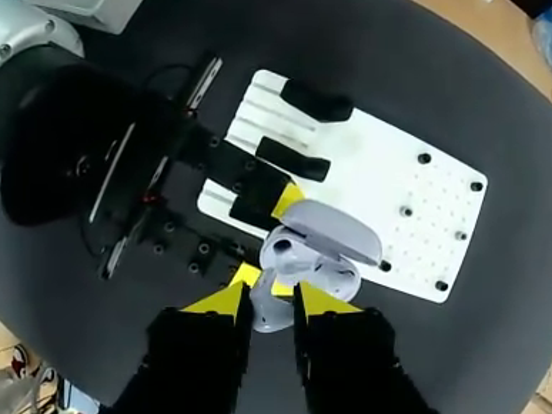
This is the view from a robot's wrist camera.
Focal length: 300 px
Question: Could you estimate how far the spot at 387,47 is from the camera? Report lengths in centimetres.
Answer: About 29.7 cm

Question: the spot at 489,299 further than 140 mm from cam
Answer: Yes

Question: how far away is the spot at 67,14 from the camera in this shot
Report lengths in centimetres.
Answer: About 24.3 cm

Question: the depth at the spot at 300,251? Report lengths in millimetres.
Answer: About 134 mm

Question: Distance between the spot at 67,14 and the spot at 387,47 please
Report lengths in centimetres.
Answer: About 39.2 cm

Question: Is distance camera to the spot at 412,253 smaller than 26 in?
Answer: Yes

